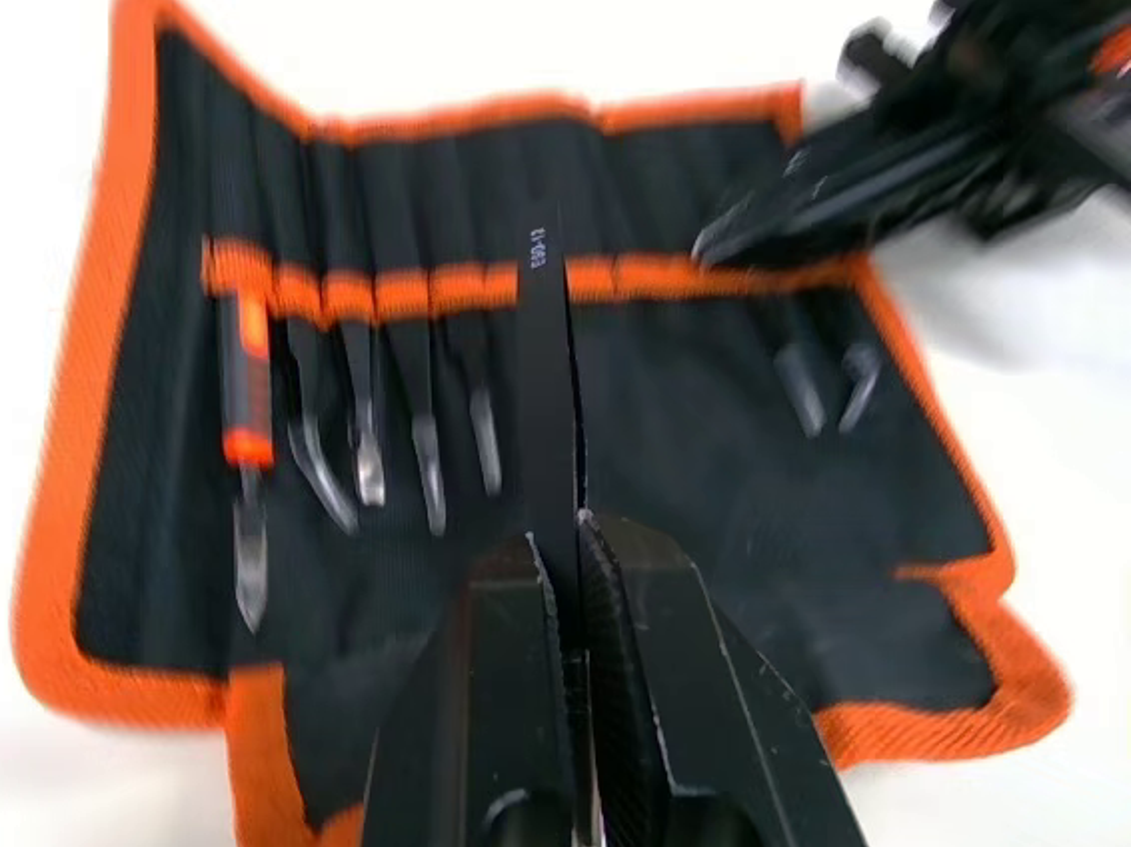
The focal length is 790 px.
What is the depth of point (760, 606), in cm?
15.7
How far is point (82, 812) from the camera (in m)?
0.139
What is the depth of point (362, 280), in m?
0.192
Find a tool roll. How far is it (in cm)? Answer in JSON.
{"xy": [764, 422], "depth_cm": 18.8}
